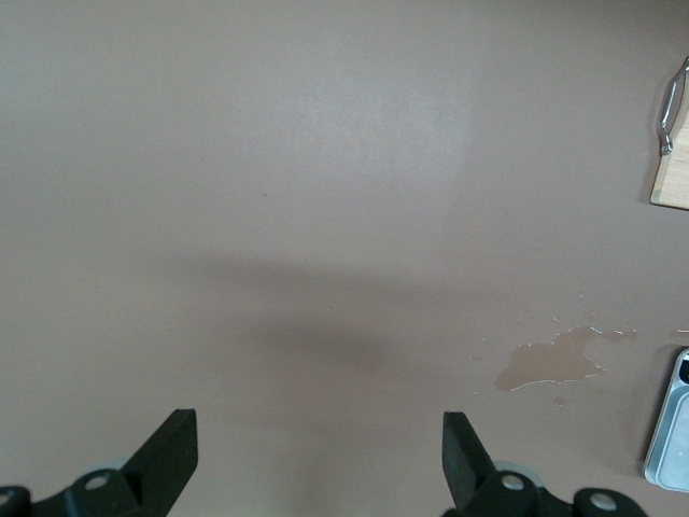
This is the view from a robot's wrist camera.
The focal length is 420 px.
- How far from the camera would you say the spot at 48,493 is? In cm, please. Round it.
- 60 centimetres, roughly.
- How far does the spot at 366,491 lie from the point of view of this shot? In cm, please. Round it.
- I'd estimate 60 centimetres.
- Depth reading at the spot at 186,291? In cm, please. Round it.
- Estimated at 55 centimetres.
